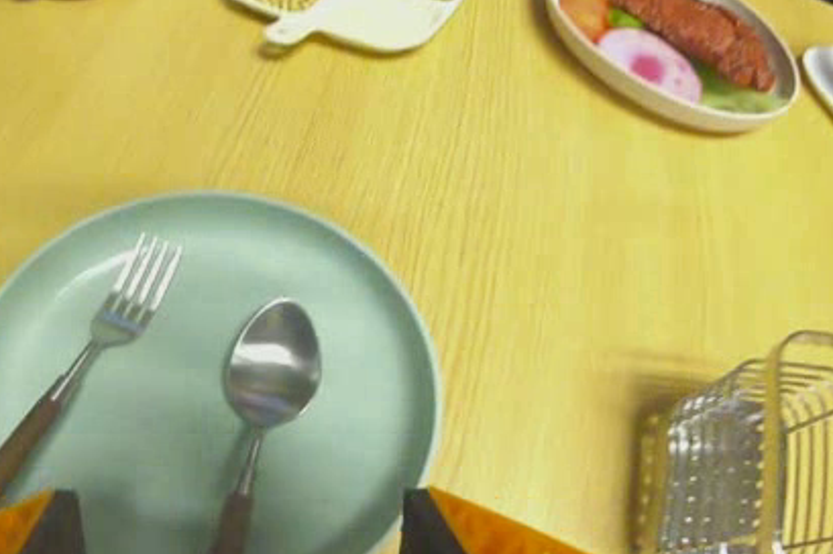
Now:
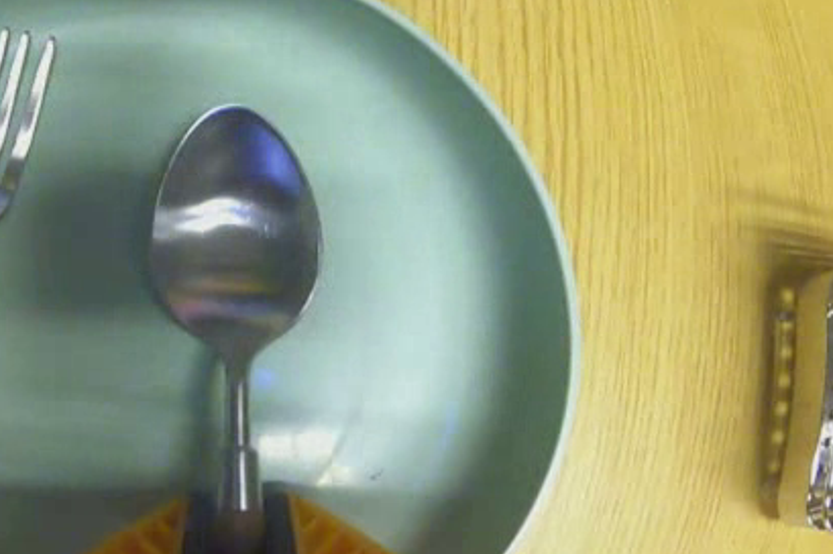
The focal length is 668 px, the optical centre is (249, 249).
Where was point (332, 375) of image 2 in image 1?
[306, 443]
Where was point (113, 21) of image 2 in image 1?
[209, 239]
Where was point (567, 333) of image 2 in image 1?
[436, 422]
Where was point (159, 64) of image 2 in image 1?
[233, 266]
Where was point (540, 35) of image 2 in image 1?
[474, 251]
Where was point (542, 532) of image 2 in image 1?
out of view
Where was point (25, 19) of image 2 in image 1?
[164, 231]
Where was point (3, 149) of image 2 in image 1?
[144, 302]
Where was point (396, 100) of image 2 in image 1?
[361, 293]
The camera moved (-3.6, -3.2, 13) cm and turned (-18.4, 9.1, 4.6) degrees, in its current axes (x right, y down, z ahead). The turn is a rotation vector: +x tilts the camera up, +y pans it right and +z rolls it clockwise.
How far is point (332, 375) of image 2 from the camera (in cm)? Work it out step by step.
Match in image 1: (306, 443)
Lens distortion: too large to triangulate
Estimated depth ≈ 15.7 cm
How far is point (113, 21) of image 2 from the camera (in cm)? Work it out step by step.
Match in image 1: (209, 239)
Lens distortion: too large to triangulate
Estimated depth ≈ 17.0 cm
